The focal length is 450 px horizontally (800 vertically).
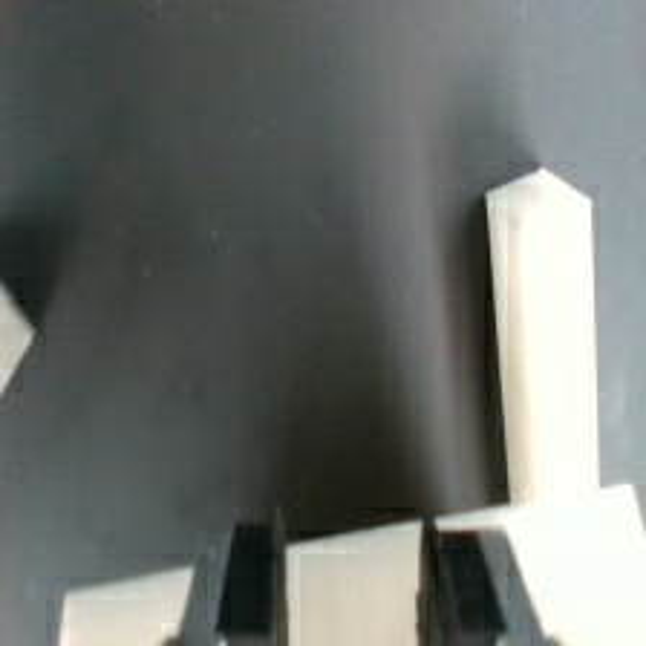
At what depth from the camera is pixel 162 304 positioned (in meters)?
0.17

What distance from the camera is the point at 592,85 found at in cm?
15.6

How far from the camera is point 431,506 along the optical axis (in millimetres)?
188

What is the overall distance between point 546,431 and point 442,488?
48 millimetres

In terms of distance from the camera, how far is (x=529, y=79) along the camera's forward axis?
15.5cm

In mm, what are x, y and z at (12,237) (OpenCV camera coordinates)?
(-112, -16, 162)

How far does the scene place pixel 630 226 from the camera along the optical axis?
166 millimetres

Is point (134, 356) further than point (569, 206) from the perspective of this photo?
Yes

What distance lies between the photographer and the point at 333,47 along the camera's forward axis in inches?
5.95

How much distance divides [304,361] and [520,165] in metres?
0.09

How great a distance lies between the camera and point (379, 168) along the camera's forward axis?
6.28 inches

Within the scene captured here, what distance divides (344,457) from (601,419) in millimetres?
102

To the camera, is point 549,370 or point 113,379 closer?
point 549,370

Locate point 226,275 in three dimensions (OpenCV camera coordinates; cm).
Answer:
(-3.7, -0.9, 16.6)

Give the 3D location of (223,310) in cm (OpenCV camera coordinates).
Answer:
(-3.9, -0.2, 16.9)

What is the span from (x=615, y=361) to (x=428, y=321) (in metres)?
0.07

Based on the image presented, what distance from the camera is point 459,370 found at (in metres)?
0.18

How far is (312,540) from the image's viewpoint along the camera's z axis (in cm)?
19.1

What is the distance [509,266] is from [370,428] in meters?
0.06

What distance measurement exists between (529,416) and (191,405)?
0.401 feet

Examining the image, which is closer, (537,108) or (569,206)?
(569,206)
